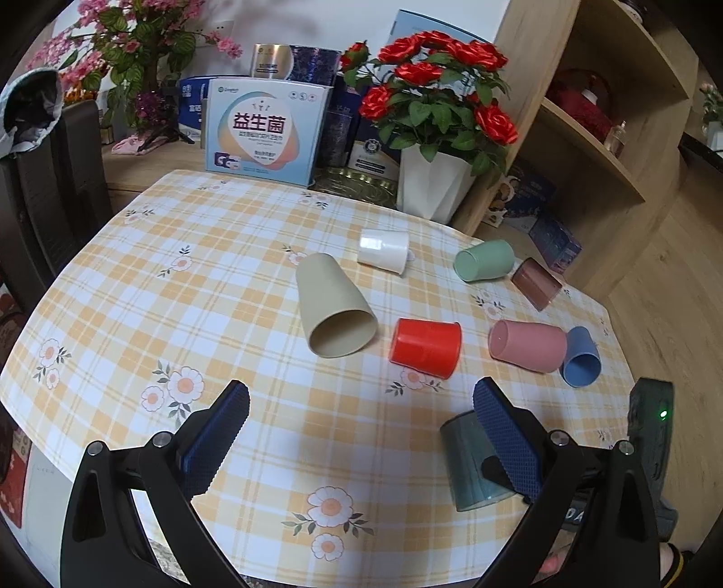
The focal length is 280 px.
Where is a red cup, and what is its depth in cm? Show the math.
Pixel: (423, 346)
Endpoints: (392, 339), (459, 352)
Size in pixels = sqrt((459 - 392)^2 + (352 - 339)^2) = 68 px
Actual size: about 6.9 cm
Depth = focal length * actual size / size in pixels = 280 * 6.9 / 68 = 28.4 cm
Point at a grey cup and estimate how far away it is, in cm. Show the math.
Pixel: (340, 323)
Endpoints: (301, 261), (354, 352)
Size in pixels = sqrt((354 - 301)^2 + (352 - 261)^2) = 105 px
Actual size: about 11.6 cm
Depth = focal length * actual size / size in pixels = 280 * 11.6 / 105 = 30.9 cm
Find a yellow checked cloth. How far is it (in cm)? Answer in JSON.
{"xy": [330, 489], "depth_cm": 19.7}
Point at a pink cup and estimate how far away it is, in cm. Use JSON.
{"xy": [531, 346], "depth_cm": 31.0}
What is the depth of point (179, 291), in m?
0.28
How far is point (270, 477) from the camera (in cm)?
19.0
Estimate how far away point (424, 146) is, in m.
0.40
